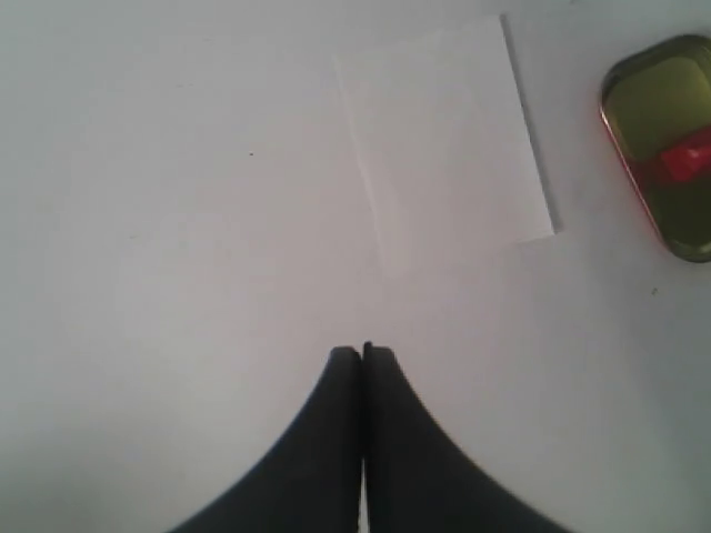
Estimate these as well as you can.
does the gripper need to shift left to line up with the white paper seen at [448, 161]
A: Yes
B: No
B
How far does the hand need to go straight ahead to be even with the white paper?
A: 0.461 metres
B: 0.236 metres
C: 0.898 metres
B
